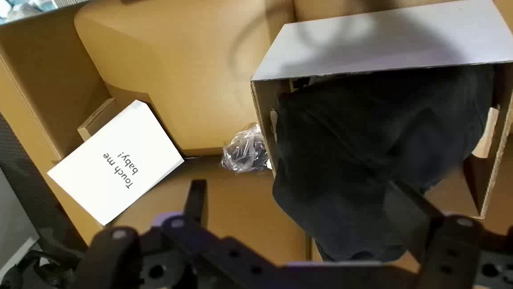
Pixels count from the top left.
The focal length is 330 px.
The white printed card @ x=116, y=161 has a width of 31.2 cm.
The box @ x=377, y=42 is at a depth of 55.9 cm.
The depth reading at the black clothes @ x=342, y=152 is 53.6 cm.
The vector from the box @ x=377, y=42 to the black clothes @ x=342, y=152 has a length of 20.2 cm.
